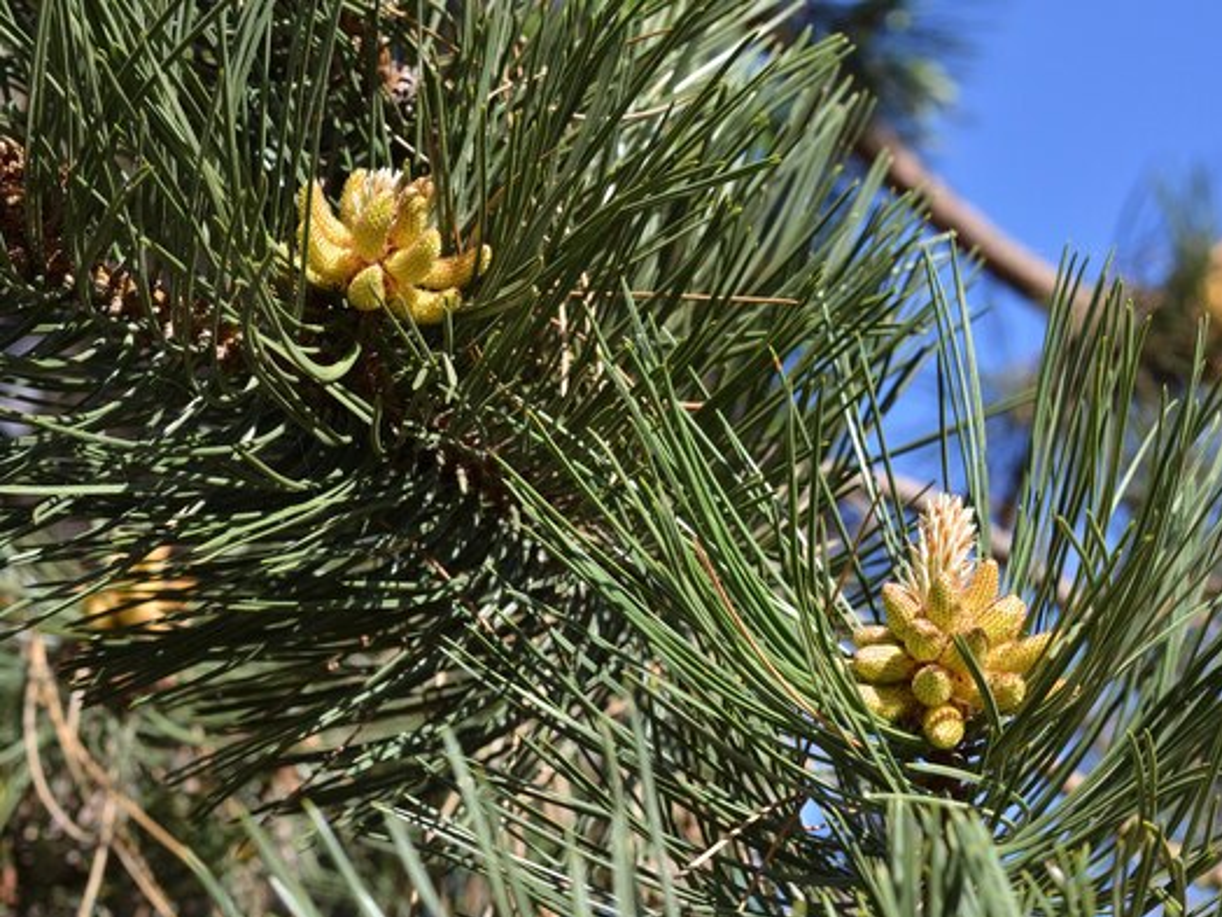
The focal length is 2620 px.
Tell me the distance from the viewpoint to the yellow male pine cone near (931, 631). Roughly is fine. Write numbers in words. Fifty-five centimetres
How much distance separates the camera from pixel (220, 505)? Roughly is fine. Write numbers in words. Fifty-eight centimetres
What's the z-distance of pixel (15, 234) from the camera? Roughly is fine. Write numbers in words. Fifty-six centimetres
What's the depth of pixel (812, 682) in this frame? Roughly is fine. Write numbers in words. Fifty-four centimetres
